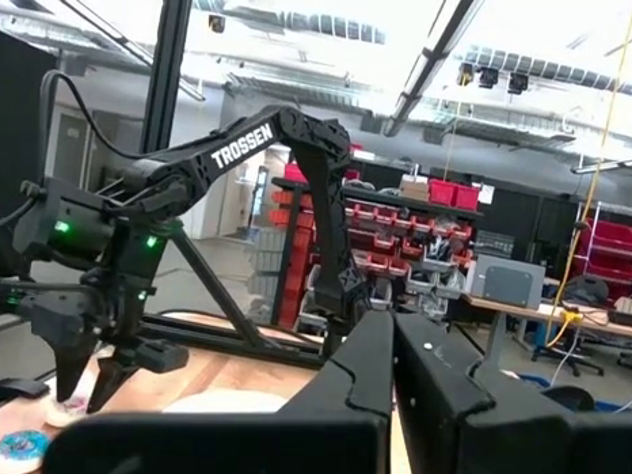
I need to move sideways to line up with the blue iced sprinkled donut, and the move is 0.306 m left.
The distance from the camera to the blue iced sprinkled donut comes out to 0.392 m.
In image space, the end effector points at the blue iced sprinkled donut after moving down.
